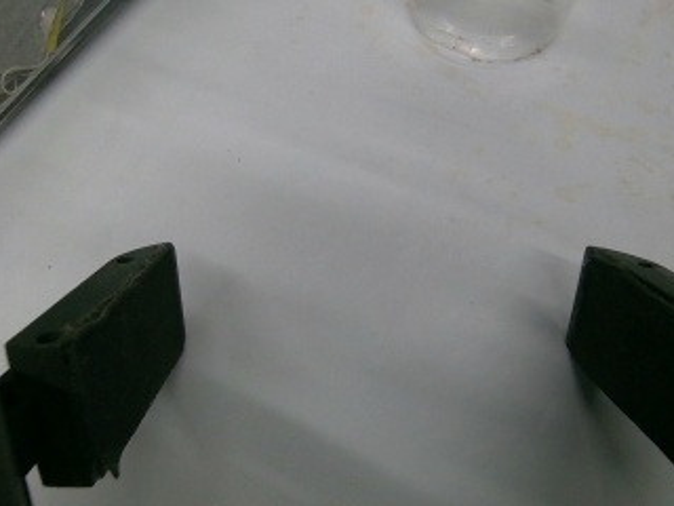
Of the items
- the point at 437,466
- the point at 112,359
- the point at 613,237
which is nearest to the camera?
the point at 112,359

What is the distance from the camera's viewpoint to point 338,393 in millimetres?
101

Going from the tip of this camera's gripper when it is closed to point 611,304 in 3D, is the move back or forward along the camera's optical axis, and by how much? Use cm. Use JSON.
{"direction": "back", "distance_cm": 3.2}

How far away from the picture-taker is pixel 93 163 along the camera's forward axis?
125 mm

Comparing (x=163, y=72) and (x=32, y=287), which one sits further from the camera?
(x=163, y=72)

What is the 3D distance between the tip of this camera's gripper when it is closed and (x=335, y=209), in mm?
22

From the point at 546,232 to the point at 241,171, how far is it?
3.26 inches

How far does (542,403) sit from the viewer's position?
3.98 inches

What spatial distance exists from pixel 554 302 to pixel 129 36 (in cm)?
14.8

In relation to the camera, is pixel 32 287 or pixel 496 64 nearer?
pixel 32 287

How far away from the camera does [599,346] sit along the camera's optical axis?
0.274 ft

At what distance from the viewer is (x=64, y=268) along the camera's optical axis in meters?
0.11

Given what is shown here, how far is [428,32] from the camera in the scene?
144 mm

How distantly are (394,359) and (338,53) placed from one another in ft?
0.32

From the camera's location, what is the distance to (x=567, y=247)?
0.12 metres

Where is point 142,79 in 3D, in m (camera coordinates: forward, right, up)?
(0.138, -0.059, 0.053)

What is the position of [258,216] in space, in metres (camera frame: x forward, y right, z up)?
(0.119, -0.021, 0.010)

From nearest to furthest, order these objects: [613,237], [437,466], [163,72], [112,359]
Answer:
[112,359] → [437,466] → [613,237] → [163,72]

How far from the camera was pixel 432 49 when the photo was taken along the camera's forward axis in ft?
0.48

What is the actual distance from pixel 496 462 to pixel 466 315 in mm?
32

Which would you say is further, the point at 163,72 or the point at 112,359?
the point at 163,72

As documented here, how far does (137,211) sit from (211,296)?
0.03m

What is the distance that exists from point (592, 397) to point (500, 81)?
0.308 feet

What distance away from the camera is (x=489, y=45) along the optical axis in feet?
0.47

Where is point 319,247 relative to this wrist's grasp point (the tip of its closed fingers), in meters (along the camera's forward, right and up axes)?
(0.004, -0.013, 0.008)

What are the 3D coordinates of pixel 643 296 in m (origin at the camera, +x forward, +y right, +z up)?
(0.073, 0.049, -0.007)

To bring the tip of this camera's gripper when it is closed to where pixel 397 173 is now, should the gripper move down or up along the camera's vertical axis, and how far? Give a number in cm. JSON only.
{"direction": "up", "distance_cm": 2.8}
